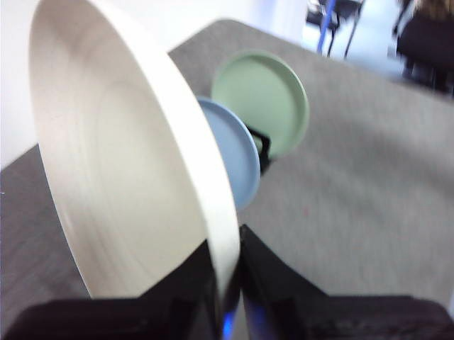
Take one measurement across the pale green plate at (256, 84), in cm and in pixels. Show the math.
Actual span ≈ 18.7 cm
Edge pixels: (229, 60), (303, 135)
Span in the image = √((303 - 229)² + (135 - 60)²) = 105 px
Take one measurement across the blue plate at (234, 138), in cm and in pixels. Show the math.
Actual span ≈ 14.3 cm
Edge pixels: (220, 105), (253, 196)
Span in the image = √((253 - 220)² + (196 - 105)²) = 97 px
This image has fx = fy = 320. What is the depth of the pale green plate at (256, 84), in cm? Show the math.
Depth = focal length · actual span / span in the image = 320 · 18.7 / 105 = 57.0 cm
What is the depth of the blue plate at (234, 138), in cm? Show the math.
Depth = focal length · actual span / span in the image = 320 · 14.3 / 97 = 47.2 cm
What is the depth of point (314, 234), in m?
0.55
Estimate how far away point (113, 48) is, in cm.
13.8
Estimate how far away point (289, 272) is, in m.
0.09
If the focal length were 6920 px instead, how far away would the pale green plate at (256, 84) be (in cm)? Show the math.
Depth = focal length · actual span / span in the image = 6920 · 18.7 / 105 = 1232.4 cm
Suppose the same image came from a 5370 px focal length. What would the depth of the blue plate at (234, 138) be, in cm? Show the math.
Depth = focal length · actual span / span in the image = 5370 · 14.3 / 97 = 791.7 cm
